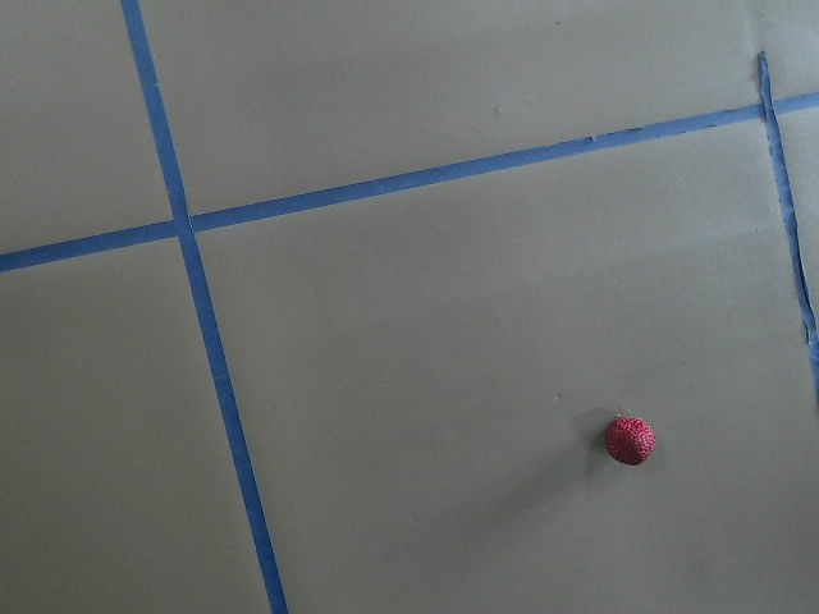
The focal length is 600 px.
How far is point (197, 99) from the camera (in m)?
0.354
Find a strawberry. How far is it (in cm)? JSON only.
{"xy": [630, 435], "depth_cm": 37.3}
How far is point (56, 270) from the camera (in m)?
0.343
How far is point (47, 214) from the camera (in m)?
0.342
